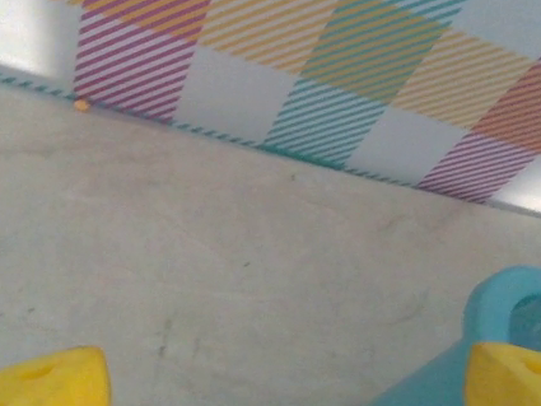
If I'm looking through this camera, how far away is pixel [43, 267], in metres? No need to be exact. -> Pixel [43, 267] sits about 0.33m away.
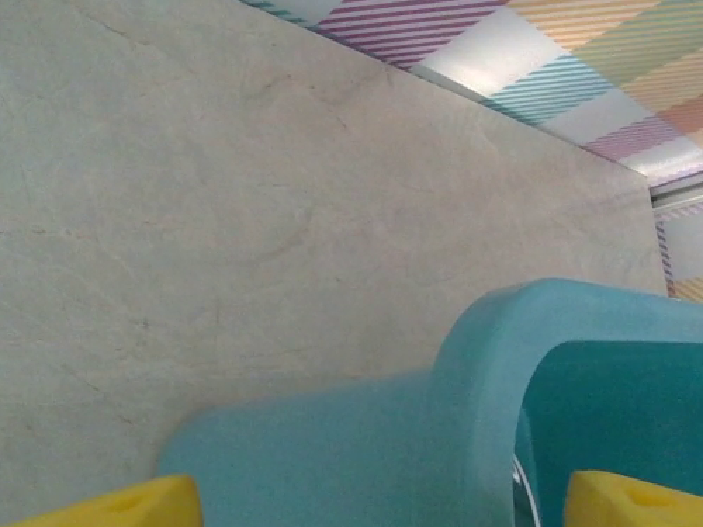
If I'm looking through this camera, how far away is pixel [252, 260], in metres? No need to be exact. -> Pixel [252, 260] sits about 0.28m away.
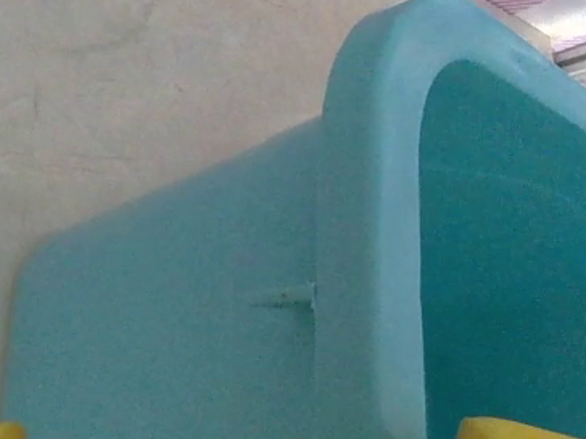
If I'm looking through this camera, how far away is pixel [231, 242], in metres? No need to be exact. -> Pixel [231, 242] sits about 0.14m away.
